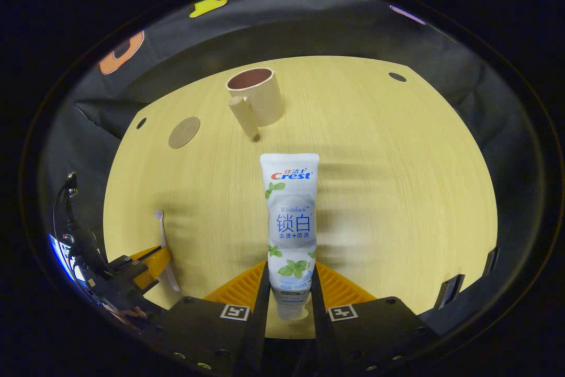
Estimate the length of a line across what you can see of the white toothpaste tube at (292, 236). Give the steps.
True span ≈ 3.3 cm
Edge pixels: (268, 237), (315, 236)
Span in the image = sqrt((315 - 268)^2 + (237 - 236)^2) = 47 px
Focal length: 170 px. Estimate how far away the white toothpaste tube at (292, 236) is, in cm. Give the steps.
Distance = focal length * true span / span in the image = 170 * 3.3 / 47 = 11.9 cm
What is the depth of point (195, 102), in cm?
35.2
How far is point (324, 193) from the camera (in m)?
0.227
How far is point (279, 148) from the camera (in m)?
0.260
